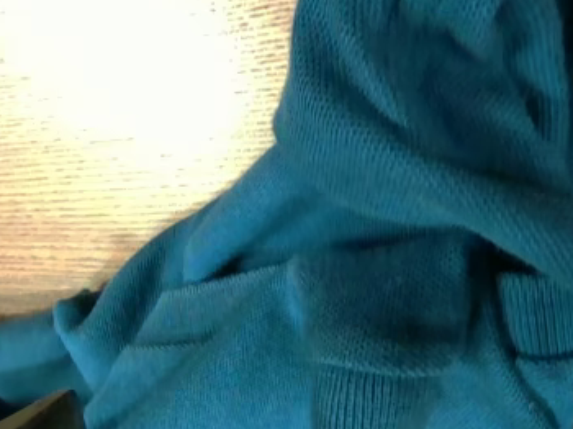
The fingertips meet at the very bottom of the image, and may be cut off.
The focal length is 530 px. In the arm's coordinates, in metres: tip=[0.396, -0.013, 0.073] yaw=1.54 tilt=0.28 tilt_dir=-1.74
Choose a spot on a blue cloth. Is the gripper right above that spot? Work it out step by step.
Blue cloth: at (333, 362)
Going straight down, the gripper lands at: (384, 308)
Offset right in the picture: about -0.010 m
Offset up in the picture: about -0.010 m
Picture right, in the arm's axes = (cos(yaw), sin(yaw)) = (cos(1.54), sin(1.54)) = (0.031, 1.000)
Picture up, in the arm's axes = (-sin(yaw), cos(yaw)) = (-1.000, 0.031)
Move = offset right * picture right + offset up * picture up = -0.010 * (0.031, 1.000) + (-0.010) * (-1.000, 0.031) = (0.010, -0.010) m
New position = tip + move = (0.396, -0.013) + (0.010, -0.010) = (0.406, -0.023) m
Length of the move = sqrt(0.010^2 + (-0.010)^2) = 0.014 m
Lined up (within 0.02 m)? 0.014 < 0.02, so yes
